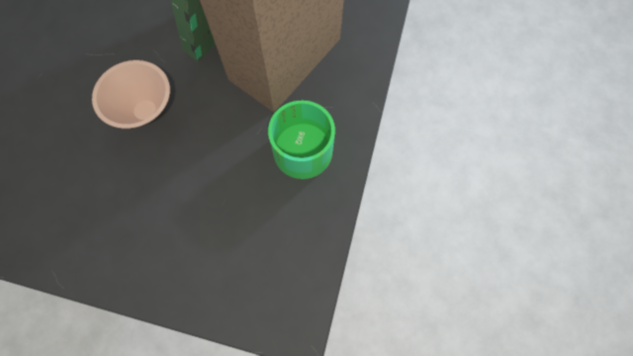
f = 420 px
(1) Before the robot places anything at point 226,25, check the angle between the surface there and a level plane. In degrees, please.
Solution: 90°.
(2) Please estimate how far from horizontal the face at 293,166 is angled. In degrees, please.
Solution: 90°.
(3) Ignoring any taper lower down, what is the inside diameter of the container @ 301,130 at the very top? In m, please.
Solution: 0.062 meters.
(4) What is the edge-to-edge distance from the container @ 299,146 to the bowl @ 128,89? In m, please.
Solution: 0.118 meters.
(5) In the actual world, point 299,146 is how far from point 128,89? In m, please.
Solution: 0.210 meters.
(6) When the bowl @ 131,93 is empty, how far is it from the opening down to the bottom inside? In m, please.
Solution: 0.039 meters.
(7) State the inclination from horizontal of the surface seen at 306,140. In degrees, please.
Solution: 0°.
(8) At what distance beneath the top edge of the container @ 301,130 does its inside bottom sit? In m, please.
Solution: 0.049 meters.
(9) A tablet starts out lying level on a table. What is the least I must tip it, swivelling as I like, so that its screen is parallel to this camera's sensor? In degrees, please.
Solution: 18°.
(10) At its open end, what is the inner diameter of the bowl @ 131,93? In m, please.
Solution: 0.075 meters.
